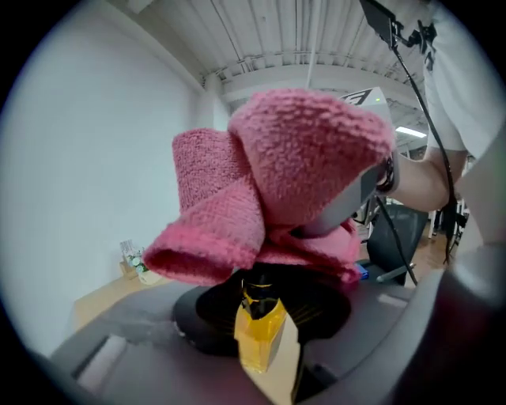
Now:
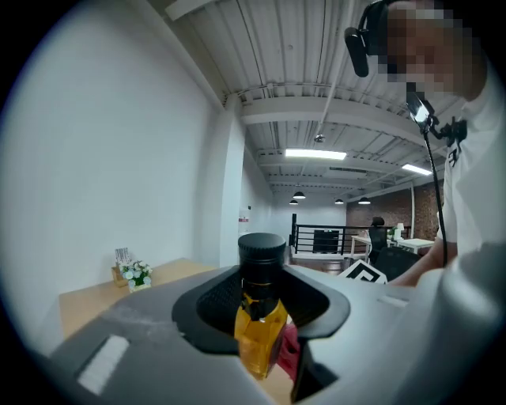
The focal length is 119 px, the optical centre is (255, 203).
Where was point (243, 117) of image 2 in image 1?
[225, 95]
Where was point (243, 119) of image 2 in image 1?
[224, 97]
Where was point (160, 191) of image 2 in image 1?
[153, 179]
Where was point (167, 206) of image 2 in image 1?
[163, 193]
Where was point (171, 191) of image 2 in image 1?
[165, 178]
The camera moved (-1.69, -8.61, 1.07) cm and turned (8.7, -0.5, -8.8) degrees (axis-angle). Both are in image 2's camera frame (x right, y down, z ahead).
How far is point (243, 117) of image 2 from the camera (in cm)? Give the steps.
Match in image 1: (225, 95)
Lens distortion: too large to triangulate
Depth by eye ≈ 153.5 cm
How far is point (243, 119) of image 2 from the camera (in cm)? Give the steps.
Match in image 1: (224, 97)
Lens distortion: too large to triangulate
Depth by eye ≈ 156.9 cm
